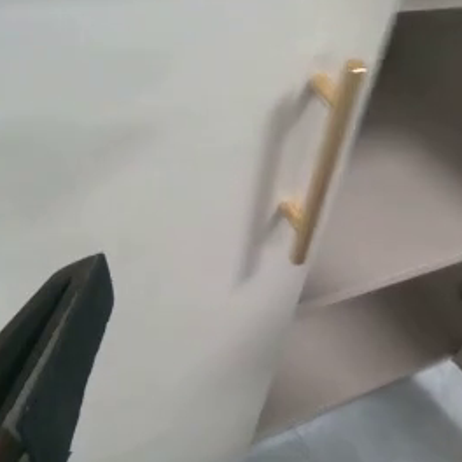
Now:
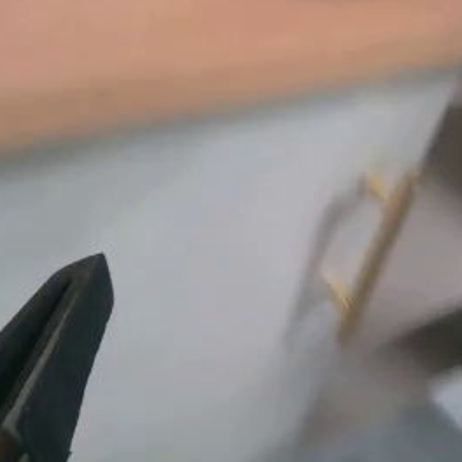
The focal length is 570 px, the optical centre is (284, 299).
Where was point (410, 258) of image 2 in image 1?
[390, 221]
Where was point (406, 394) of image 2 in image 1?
[392, 377]
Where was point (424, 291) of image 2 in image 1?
[402, 253]
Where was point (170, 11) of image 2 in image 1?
out of view
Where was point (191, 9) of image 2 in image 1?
out of view
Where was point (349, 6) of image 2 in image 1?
out of view
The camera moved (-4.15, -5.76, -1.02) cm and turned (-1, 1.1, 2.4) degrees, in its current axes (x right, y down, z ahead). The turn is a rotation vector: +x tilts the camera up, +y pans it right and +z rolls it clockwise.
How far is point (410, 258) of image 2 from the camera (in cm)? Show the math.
Same point in image 1: (390, 221)
Lens distortion: small
Corrected for the turn = (390, 221) rotated by (1, -1.1, -2.4) degrees = (375, 207)
Disparity in y = 207 - 258 = -51 px
Pixels from centre = 207 - 299 = -92 px
Depth = (focal length * move down - pixels from centre * move ahead) / disparity = (570 * (-5.76) - (-92) * (-1.02)) / (-51) = (-3283.2 - 93.84) / (-51) = -3377.04 / (-51) = 66.2 cm
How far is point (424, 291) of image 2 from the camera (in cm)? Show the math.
Same point in image 1: (402, 253)
Lens distortion: small
Corrected for the turn = (402, 253) rotated by (1, -1.1, -2.4) degrees = (389, 238)
Disparity in y = 238 - 291 = -53 px
Pixels from centre = 238 - 299 = -61 px
Depth = (focal length * move down - pixels from centre * move ahead) / disparity = (570 * (-5.76) - (-61) * (-1.02)) / (-53) = (-3283.2 - 62.22) / (-53) = -3345.42 / (-53) = 63.1 cm
